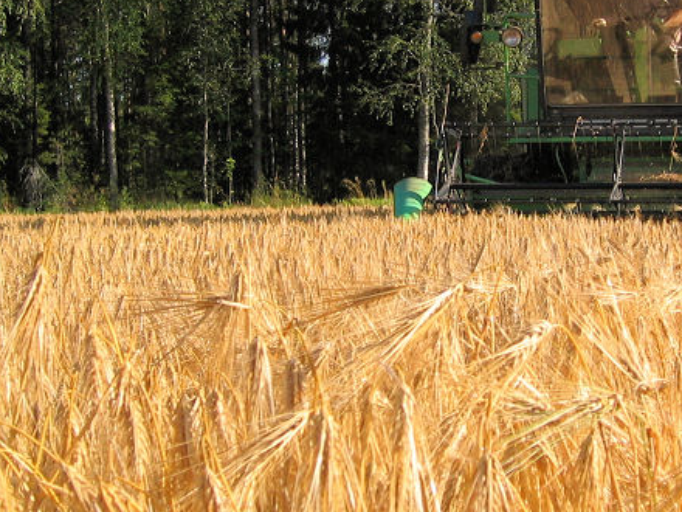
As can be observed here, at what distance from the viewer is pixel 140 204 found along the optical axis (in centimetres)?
2493

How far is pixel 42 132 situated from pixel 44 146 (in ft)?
2.37

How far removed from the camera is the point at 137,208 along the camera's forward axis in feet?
75.2

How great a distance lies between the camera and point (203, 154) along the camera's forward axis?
3063 cm

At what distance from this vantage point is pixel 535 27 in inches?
363

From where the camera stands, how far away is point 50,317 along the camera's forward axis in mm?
2517

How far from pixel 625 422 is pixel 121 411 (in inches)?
33.6

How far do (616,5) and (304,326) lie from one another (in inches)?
294

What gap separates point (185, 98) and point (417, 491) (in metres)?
31.4

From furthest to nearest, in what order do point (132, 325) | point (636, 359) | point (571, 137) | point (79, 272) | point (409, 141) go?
point (409, 141)
point (571, 137)
point (79, 272)
point (132, 325)
point (636, 359)

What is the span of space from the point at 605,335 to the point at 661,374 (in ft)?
0.55

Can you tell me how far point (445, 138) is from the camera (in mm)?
8642

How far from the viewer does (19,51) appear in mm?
25691

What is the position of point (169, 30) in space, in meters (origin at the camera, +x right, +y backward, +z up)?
(-4.71, -29.39, 6.30)

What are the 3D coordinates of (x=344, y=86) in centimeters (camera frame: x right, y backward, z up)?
(15, -3200, 525)

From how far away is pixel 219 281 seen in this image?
11.0ft

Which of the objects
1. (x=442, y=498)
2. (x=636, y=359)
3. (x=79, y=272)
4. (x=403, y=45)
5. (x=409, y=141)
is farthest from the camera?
(x=409, y=141)

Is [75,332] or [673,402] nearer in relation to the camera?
[673,402]

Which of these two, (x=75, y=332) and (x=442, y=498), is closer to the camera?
(x=442, y=498)

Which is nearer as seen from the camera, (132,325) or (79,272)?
(132,325)

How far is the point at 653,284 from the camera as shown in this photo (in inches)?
112

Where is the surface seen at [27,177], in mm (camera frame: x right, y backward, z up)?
(-7740, -26897, 1981)

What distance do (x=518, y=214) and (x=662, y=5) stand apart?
2847 millimetres
